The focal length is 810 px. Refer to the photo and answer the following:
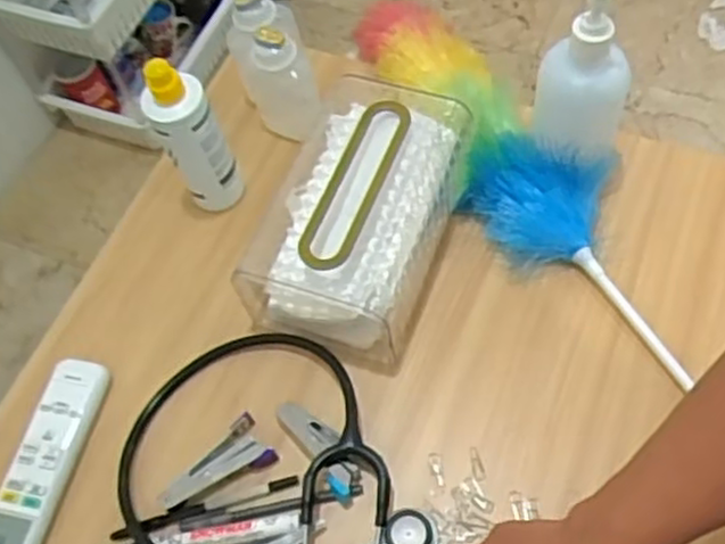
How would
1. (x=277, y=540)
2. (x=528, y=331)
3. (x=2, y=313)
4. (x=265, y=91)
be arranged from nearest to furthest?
(x=277, y=540)
(x=528, y=331)
(x=265, y=91)
(x=2, y=313)

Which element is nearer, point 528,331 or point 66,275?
point 528,331

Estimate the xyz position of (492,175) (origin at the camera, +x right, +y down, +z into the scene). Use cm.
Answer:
(11.2, -8.3, 69.7)

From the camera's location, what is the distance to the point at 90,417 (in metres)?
0.671

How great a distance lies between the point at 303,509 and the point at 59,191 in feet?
4.353

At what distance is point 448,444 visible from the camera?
2.067ft

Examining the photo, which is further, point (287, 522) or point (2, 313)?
point (2, 313)

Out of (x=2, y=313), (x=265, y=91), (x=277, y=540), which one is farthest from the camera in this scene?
(x=2, y=313)

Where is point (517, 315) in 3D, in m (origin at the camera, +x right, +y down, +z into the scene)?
(0.129, 0.036, 0.670)

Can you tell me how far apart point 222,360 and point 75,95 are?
3.863 feet

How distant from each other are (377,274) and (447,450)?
148 millimetres

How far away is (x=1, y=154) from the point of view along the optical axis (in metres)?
1.769

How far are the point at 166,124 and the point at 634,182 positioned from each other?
1.329ft

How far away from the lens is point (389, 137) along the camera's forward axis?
0.677m

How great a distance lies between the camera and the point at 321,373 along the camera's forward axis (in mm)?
670

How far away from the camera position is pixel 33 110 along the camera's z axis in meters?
1.713

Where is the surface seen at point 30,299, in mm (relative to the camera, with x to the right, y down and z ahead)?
(-635, 54, 1603)

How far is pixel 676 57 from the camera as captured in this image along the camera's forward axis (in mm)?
1692

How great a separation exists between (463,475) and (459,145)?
26.9 cm

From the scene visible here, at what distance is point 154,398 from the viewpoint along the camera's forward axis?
675mm

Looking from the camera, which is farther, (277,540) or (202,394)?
(202,394)

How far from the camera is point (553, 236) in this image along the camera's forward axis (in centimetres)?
67.9

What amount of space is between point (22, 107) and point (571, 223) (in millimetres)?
1367
